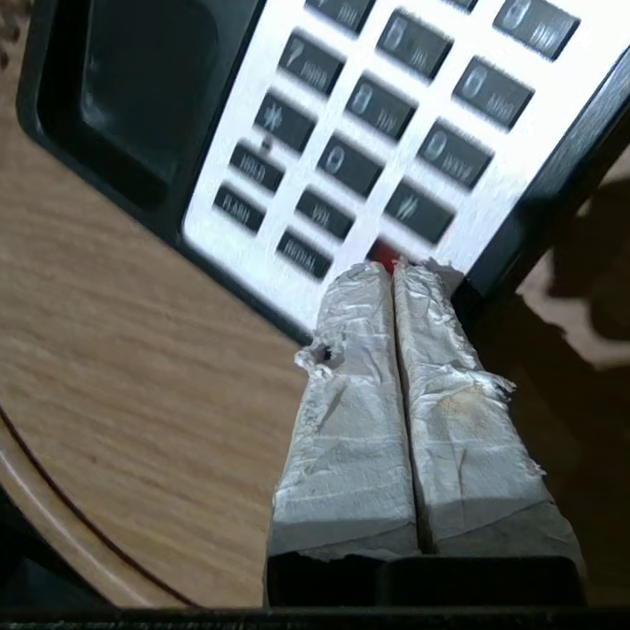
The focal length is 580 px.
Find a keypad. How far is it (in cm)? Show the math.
Pixel: (310, 62)
Opposite edges: (285, 47), (335, 79)
Span in the image = √((335 − 285)² + (79 − 47)²) = 59 px
Real span ≈ 1.3 cm
Distance from the camera = focal length × real span ÷ span in the image = 580 × 1.3 ÷ 59 = 12.8 cm
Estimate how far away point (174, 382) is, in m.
0.204
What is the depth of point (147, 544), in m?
0.225
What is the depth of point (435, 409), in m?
0.086
